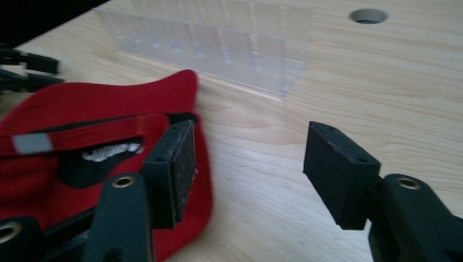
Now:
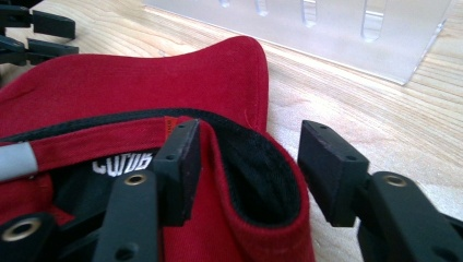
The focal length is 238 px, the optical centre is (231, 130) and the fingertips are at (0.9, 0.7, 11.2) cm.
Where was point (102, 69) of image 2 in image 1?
[88, 92]
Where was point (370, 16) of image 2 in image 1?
[256, 57]
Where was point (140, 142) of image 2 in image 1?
[120, 134]
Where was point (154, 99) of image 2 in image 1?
[127, 111]
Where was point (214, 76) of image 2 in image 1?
[168, 95]
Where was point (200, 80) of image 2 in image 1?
[159, 97]
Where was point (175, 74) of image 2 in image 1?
[143, 95]
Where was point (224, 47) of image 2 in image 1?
[175, 77]
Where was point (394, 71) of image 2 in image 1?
[276, 87]
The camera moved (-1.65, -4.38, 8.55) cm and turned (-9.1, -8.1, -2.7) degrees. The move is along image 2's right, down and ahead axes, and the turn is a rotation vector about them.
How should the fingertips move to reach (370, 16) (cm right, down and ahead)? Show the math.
Match in image 1: (256, 57)
Lens distortion: small
Corrected for the turn = (256, 57) rotated by (9.1, 8.1, 2.7) degrees = (298, 13)
Shift in x = 298 - 370 = -72 px
Pixels from centre = 298 - 231 = 67 px
Depth = (focal length * move right - pixels from centre * move ahead) / shift = (238 * (-1.65) - 67 * 8.55) / (-72) = (-392.7 - 572.85) / (-72) = -965.55 / (-72) = 13.4 cm
Right of the camera = (x - centre x) * depth / focal length = (370 - 231) * 13.4 / 238 = 7.8 cm
Down from the camera = (y - centre y) * depth / focal length = (16 - 130) * 13.4 / 238 = -6.4 cm
From the fingertips = (right, down, depth) - fingertips = (7.8, -6.4, 13.4) - (0.9, 0.7, 11.2) = (6.9, -7.1, 2.2) cm
Would closing now pinch that exact spot? no
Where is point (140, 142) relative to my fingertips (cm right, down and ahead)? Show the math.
Match in image 1: (120, 134)
Lens distortion: small
Corrected for the turn = (120, 134) rotated by (9.1, 8.1, 2.7) degrees = (159, 92)
Shift in y = 92 - 142 = -50 px
Pixels from centre = 92 - 130 = -38 px
Depth = (focal length * move down - pixels from centre * move ahead) / shift = (238 * (-4.38) - (-38) * 8.55) / (-50) = (-1042.44 - (-324.9)) / (-50) = -717.54 / (-50) = 14.4 cm
Right of the camera = (x - centre x) * depth / focal length = (140 - 231) * 14.4 / 238 = -5.5 cm
Down from the camera = (y - centre y) * depth / focal length = (142 - 130) * 14.4 / 238 = 0.7 cm
From the fingertips = (right, down, depth) - fingertips = (-5.5, 0.7, 14.4) - (0.9, 0.7, 11.2) = (-6.4, 0.0, 3.2) cm
Would closing now pinch that exact spot? no
